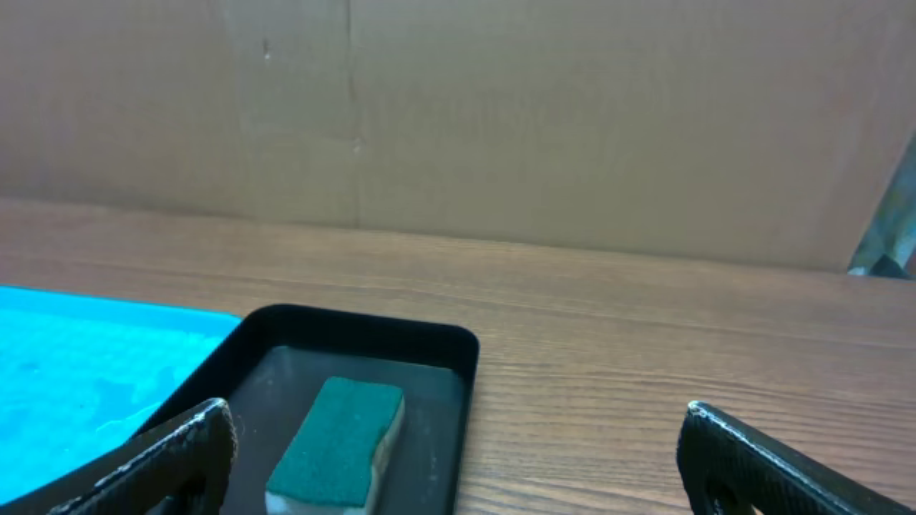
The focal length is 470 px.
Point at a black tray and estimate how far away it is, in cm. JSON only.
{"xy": [294, 345], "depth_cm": 39.4}
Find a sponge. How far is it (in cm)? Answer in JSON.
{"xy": [325, 478], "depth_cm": 25.3}
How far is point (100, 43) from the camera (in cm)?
56.6
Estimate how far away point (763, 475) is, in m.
0.070
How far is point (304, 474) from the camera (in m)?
0.254
